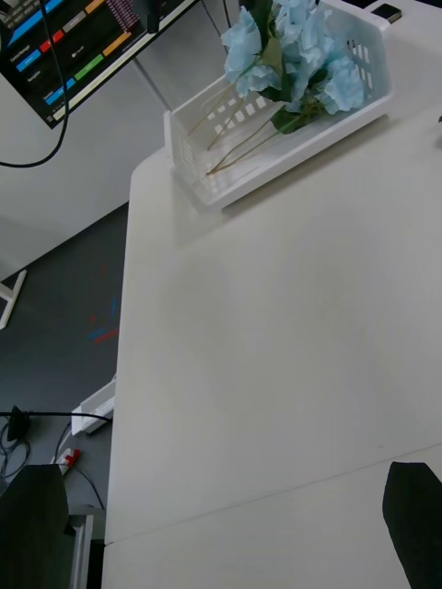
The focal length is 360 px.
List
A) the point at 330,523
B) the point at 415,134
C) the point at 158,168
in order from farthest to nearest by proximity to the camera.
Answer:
1. the point at 158,168
2. the point at 415,134
3. the point at 330,523

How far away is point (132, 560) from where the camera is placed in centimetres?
37.3

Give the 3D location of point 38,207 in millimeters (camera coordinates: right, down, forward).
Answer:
(-1331, -661, 2689)

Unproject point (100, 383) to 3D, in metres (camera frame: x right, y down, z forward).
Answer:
(-0.588, 0.446, 1.840)

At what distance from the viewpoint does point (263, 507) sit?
33.6 cm

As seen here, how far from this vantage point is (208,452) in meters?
0.397

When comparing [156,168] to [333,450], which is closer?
[333,450]

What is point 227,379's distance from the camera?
1.437 ft

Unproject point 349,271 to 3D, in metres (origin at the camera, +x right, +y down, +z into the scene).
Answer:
(0.159, -0.030, 0.433)

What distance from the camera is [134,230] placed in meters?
0.789

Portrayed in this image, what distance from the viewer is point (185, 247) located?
2.117 feet

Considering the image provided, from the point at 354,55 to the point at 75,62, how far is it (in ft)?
5.018

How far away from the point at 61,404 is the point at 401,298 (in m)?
1.933

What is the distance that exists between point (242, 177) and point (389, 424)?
0.484m

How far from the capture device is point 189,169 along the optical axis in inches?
25.11

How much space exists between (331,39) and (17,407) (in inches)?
91.30

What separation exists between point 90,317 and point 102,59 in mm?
1376

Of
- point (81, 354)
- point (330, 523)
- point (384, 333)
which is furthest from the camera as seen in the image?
point (81, 354)

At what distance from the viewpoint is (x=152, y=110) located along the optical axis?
2.215 metres

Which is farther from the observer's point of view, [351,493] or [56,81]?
[56,81]

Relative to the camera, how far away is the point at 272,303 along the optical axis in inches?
18.47

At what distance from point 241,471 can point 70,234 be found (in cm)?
290.6

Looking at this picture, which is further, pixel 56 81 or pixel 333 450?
pixel 56 81
